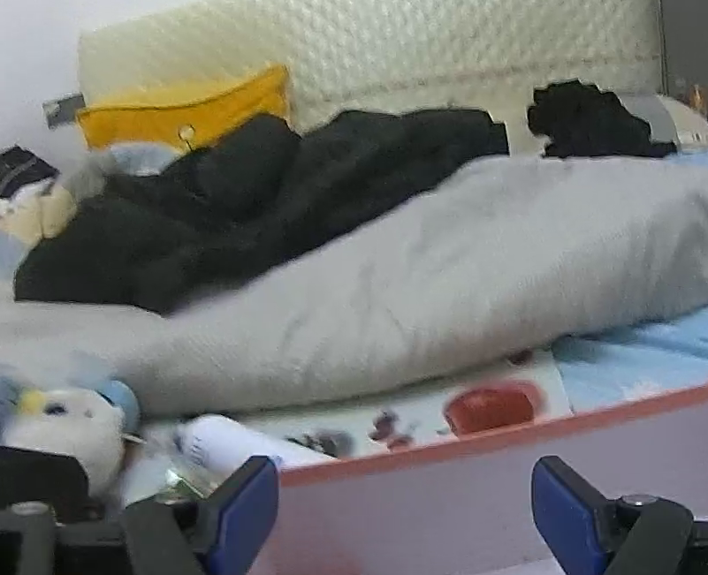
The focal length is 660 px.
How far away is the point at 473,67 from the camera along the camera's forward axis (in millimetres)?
1838

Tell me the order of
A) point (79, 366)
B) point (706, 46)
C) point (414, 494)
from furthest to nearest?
point (706, 46)
point (79, 366)
point (414, 494)

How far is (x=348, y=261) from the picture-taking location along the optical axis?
2.537 feet

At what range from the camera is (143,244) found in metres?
0.831

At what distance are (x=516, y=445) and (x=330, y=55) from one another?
1.686 metres

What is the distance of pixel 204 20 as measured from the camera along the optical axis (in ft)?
6.040

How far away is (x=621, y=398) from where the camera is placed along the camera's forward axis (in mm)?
562

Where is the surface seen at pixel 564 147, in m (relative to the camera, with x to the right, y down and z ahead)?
(0.450, -0.308, 1.345)

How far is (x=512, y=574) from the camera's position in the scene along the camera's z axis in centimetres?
40.6

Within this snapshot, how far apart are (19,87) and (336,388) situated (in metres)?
1.968

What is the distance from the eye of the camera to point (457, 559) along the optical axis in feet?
1.338

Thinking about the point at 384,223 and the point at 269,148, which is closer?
the point at 384,223

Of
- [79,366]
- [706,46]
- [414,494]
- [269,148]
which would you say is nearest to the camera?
[414,494]

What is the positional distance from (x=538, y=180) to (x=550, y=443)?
1.859 ft

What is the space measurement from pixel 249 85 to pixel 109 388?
53.02 inches

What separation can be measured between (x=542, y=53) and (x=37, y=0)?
1.657 metres

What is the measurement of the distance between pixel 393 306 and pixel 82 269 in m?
0.451

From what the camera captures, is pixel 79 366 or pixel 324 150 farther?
pixel 324 150

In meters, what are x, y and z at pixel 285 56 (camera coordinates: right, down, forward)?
(-0.212, -0.689, 1.866)

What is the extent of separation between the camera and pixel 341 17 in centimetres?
182.8

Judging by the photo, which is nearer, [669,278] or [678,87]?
[669,278]

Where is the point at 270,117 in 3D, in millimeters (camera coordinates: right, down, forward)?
(-133, -265, 998)

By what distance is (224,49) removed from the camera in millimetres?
1859
